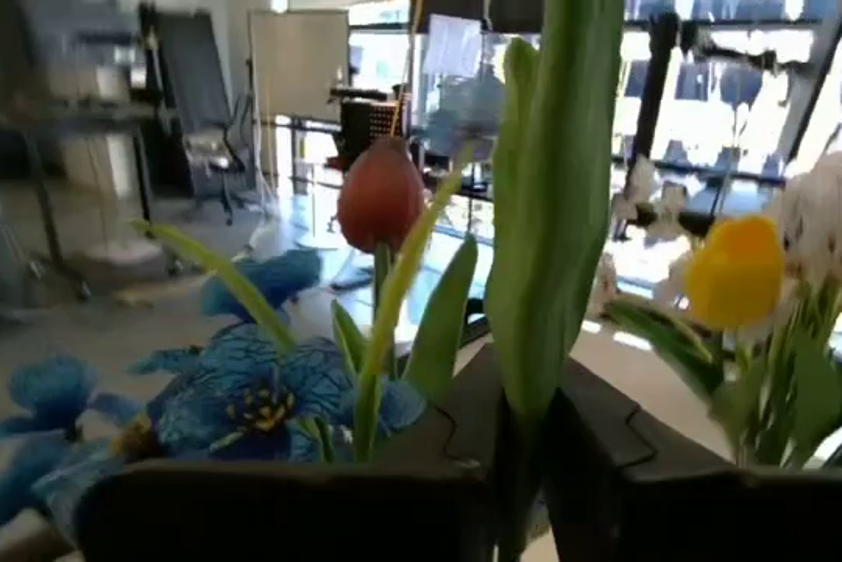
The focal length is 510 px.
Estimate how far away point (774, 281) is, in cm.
18.0
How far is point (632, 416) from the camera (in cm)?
7.3
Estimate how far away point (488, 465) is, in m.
0.060
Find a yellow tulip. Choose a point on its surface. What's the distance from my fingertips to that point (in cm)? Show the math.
Where the fingertips would meet: pixel (512, 374), depth ~ 11.0 cm
Yellow tulip: pixel (733, 280), depth ~ 18.0 cm
Forward = object depth - fingertip depth = 18.0 - 11.0 = 7.0 cm
Right of the fingertips ~ 8.6 cm
Down from the fingertips ~ -2.1 cm
Distance = sqrt(forward**2 + right**2 + down**2) = sqrt(7.0**2 + 8.6**2 + (-2.1)**2) = 11.3 cm
